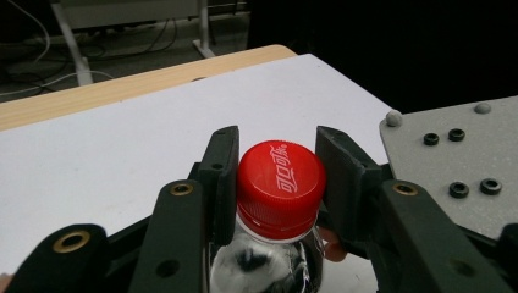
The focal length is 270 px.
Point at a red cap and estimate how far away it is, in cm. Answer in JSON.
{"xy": [281, 175], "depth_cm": 9.5}
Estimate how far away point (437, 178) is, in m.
0.077
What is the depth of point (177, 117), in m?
0.392
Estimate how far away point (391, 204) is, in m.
0.065
